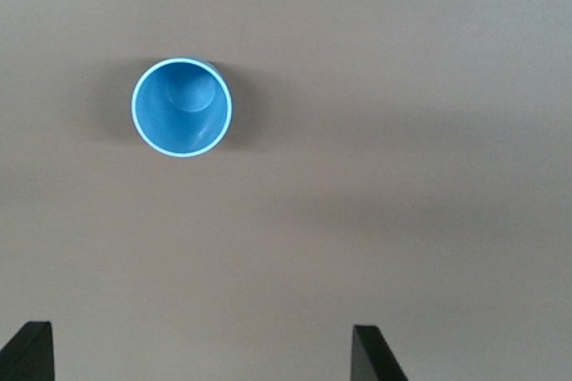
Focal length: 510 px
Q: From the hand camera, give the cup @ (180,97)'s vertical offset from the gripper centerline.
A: You need 7.3 cm up.
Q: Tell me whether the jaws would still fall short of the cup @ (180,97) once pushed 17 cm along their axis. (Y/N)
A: Y
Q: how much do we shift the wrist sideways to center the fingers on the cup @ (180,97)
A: It's 4.5 cm left.
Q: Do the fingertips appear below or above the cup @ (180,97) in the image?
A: In the image, the fingertips are below the cup @ (180,97).
